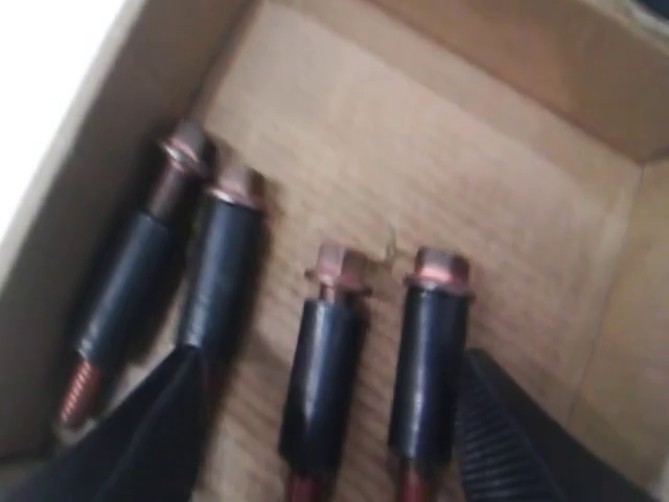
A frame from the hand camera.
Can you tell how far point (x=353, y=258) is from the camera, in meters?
0.133 m
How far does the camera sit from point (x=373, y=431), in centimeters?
13.5 cm
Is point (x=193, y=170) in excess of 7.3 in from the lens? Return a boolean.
false
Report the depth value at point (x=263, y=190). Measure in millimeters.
142 mm
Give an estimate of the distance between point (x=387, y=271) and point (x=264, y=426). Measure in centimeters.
5.3 cm
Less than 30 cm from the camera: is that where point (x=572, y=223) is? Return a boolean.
true
